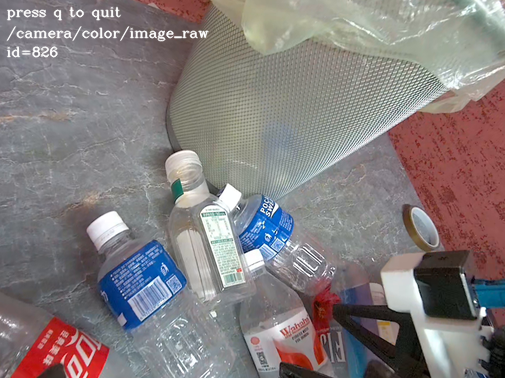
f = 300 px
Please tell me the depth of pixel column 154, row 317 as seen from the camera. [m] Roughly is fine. 0.22 metres
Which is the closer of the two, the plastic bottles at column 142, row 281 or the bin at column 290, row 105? The plastic bottles
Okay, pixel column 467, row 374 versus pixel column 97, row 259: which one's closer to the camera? Pixel column 467, row 374
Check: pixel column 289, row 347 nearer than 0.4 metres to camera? Yes
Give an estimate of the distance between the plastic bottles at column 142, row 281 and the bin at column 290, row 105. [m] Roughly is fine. 0.19 metres
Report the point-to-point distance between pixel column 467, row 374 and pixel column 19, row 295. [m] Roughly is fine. 0.34 metres
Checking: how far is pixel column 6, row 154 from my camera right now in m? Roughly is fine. 0.26 metres
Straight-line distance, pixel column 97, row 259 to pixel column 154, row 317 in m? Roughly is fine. 0.09 metres
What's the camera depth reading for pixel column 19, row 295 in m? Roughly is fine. 0.22 metres
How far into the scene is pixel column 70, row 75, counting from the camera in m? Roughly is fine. 0.34 metres
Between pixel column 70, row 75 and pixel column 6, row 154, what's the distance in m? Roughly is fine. 0.13 metres
